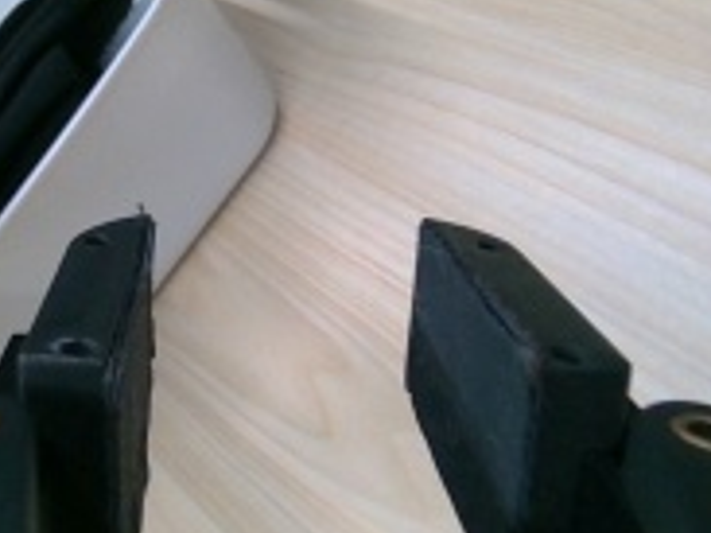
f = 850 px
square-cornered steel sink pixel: no square-cornered steel sink visible
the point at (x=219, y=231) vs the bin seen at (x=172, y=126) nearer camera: the bin seen at (x=172, y=126)
